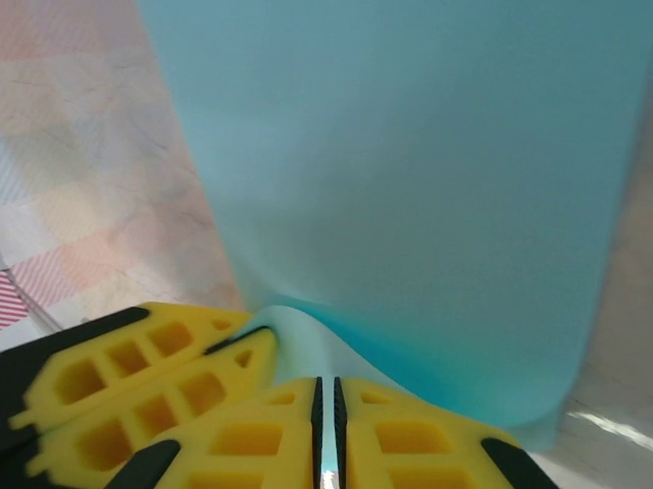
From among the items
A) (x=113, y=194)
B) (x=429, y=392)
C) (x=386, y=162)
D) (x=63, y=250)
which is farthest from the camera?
(x=63, y=250)

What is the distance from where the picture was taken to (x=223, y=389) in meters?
0.11

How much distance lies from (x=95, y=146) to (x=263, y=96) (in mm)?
108

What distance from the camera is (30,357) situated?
99 mm

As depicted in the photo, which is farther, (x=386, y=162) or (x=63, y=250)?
(x=63, y=250)

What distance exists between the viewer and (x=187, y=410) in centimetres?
9.8

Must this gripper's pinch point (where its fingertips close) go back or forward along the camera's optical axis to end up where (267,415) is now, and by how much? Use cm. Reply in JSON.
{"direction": "back", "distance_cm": 2.2}

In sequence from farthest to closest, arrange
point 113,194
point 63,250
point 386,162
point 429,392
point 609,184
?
point 63,250 > point 113,194 > point 429,392 > point 386,162 > point 609,184

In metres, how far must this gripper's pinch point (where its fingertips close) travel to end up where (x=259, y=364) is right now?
0.03

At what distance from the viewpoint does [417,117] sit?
0.220ft

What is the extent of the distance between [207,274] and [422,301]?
87 mm

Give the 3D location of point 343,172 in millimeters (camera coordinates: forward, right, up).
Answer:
(83, 4, 15)

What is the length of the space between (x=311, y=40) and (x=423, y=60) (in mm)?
23

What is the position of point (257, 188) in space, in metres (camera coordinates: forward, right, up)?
(0.104, -0.017, 0.015)

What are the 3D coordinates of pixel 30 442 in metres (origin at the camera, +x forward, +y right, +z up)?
(0.087, -0.064, -0.043)

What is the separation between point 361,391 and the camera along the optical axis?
7.9 centimetres

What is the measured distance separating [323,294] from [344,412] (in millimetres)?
37

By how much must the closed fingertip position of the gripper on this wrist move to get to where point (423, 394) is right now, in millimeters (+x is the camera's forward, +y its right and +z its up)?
(4, 23, -1)

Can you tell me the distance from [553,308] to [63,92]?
183 millimetres

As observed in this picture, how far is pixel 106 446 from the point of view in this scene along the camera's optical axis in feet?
0.31

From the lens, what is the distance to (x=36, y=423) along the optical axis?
0.09 metres

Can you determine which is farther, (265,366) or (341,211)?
(265,366)

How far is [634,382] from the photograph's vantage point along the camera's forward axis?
6.3cm

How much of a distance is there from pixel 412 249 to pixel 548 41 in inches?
1.61

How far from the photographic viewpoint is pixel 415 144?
0.228 feet

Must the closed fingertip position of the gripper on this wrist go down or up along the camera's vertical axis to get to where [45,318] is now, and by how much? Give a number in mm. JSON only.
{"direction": "down", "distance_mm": 59}
